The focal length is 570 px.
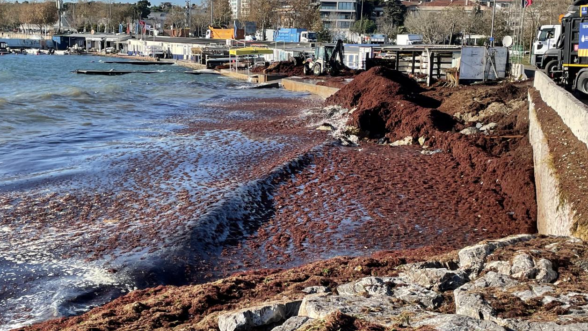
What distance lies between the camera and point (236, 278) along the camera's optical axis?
289 inches

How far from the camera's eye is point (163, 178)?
14314 millimetres

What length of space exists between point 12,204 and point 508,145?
1295 centimetres

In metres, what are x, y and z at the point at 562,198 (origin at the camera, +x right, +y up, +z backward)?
(4.13, -0.50, -8.76)

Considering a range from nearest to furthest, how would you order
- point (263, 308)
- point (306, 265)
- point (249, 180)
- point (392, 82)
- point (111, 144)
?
point (263, 308)
point (306, 265)
point (249, 180)
point (111, 144)
point (392, 82)

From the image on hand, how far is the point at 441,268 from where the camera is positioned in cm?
689

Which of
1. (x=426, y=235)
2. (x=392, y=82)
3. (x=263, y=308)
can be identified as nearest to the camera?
(x=263, y=308)

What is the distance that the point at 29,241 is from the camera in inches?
389

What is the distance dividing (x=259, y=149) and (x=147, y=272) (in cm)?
1029

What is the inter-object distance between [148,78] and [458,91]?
38.5 meters

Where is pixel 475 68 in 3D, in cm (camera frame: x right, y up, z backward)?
(926, 495, -2915)

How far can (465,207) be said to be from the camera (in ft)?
39.9

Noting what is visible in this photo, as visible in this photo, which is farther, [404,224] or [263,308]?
[404,224]

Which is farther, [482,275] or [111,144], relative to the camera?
[111,144]

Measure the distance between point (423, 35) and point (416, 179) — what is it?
197ft

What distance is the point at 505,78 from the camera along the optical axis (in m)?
29.7

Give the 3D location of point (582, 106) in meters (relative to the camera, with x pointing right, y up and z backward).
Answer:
(5.46, 1.12, -10.78)

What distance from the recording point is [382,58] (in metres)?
43.0

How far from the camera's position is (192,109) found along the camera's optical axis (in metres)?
32.1

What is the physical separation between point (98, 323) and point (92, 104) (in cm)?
3047

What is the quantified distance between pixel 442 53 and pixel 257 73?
2357 centimetres

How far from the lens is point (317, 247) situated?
9.80 m
